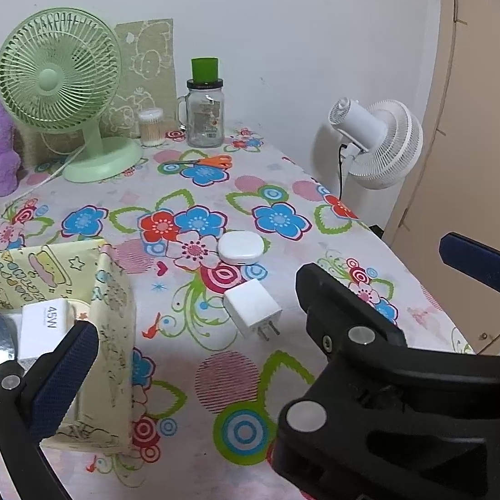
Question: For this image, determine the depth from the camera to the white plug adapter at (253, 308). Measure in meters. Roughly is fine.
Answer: ~0.25 meters.

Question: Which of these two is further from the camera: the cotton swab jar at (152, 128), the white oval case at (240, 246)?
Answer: The cotton swab jar.

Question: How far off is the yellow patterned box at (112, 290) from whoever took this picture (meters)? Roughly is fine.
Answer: ~0.20 meters.

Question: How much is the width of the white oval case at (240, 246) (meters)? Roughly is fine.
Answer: ~0.05 meters.

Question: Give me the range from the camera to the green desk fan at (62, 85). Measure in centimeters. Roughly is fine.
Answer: ~32 centimeters.

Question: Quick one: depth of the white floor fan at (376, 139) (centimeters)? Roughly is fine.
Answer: ~63 centimeters.

